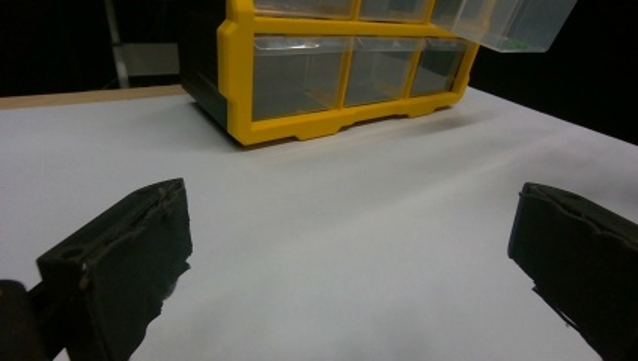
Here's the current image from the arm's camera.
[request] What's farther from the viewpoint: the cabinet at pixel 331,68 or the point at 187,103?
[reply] the point at 187,103
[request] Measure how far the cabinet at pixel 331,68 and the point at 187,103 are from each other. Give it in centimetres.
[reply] 18.4 centimetres
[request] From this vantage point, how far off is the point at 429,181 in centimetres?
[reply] 32.1 centimetres
